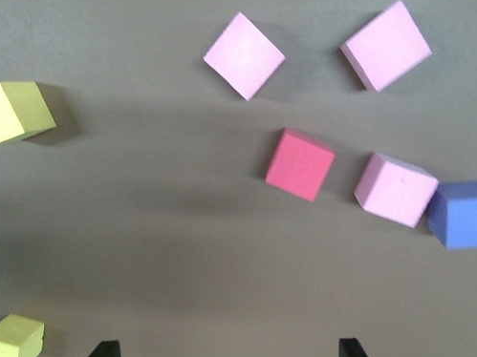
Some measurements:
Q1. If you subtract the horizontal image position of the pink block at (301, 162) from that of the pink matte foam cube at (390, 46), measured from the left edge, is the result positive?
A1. yes

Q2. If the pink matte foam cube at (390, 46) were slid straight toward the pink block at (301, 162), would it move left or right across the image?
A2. left

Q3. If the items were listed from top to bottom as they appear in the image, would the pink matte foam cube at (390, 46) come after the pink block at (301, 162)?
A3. no

